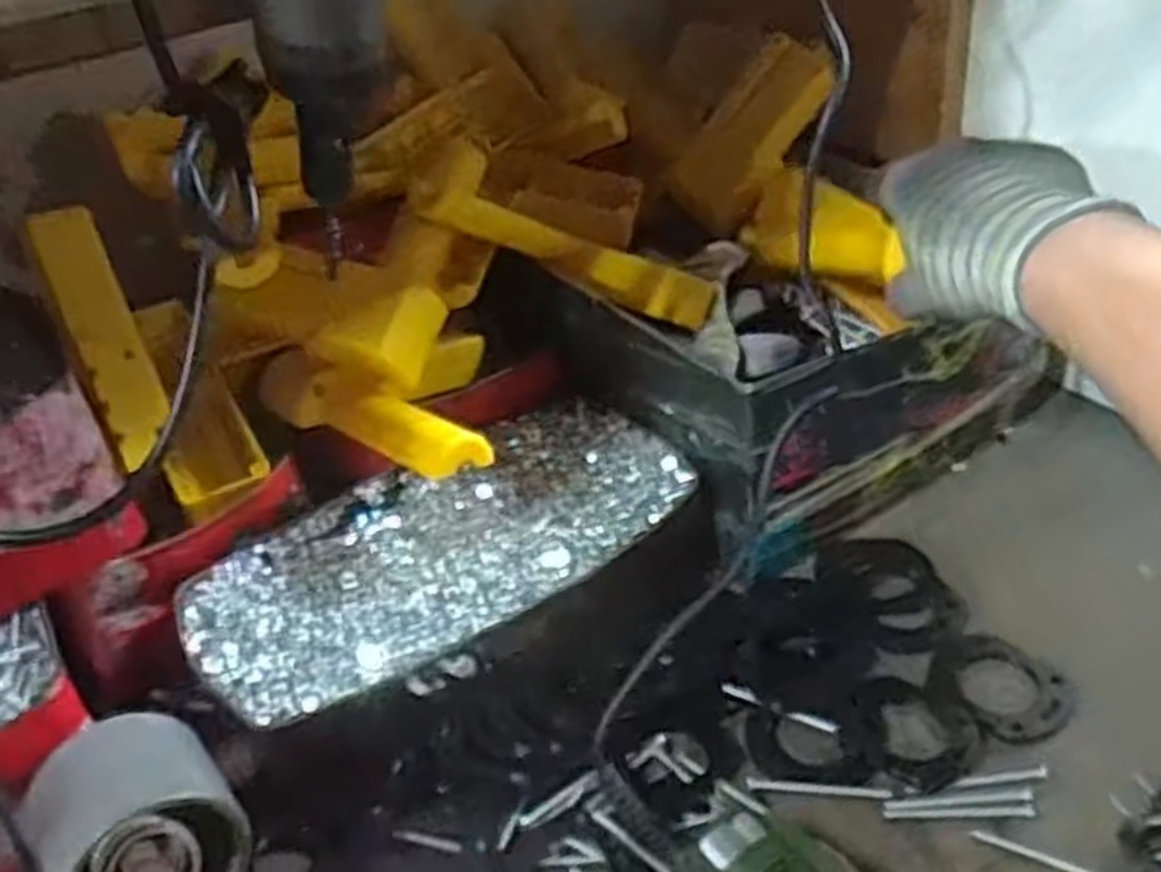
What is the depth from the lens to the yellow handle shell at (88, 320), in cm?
44.0
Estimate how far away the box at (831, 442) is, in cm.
57.6
